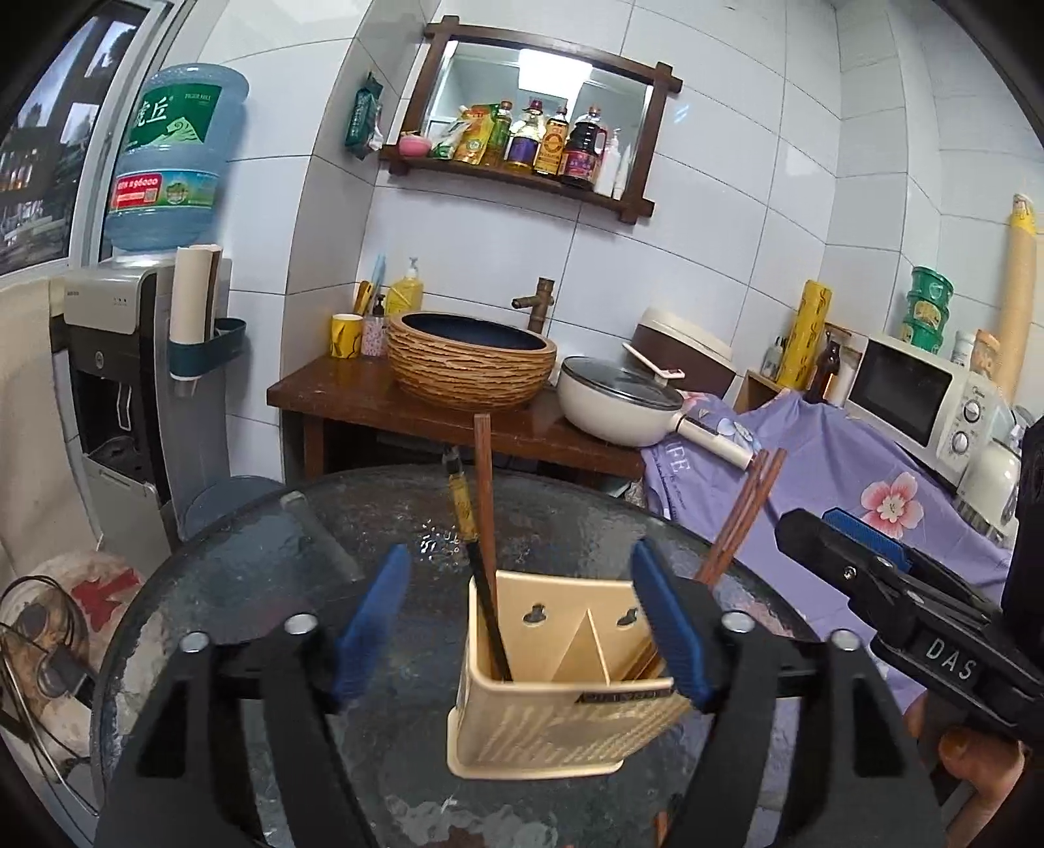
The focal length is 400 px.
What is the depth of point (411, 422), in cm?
73.7
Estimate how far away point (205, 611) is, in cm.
25.0
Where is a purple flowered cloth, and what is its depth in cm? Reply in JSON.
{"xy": [842, 463], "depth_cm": 71.8}
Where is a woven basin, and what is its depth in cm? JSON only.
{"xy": [451, 360], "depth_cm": 72.3}
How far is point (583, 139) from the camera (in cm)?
81.2
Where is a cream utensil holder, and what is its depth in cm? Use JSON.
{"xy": [567, 717], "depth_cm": 15.9}
